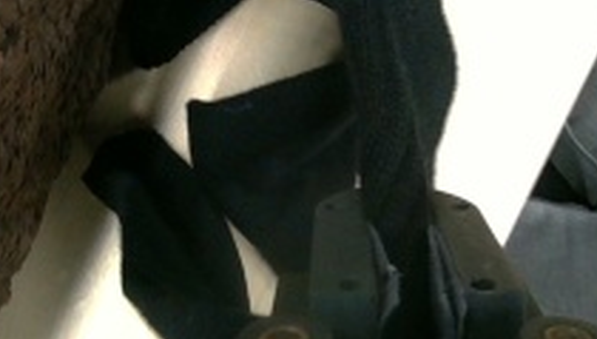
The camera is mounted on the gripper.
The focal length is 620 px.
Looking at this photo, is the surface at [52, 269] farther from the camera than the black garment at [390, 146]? yes
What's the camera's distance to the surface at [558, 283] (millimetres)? 381
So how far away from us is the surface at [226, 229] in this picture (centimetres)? 21.7
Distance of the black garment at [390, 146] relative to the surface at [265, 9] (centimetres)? 14.2
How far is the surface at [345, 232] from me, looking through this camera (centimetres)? 9.9
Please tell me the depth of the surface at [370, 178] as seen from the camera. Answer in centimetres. 9.5
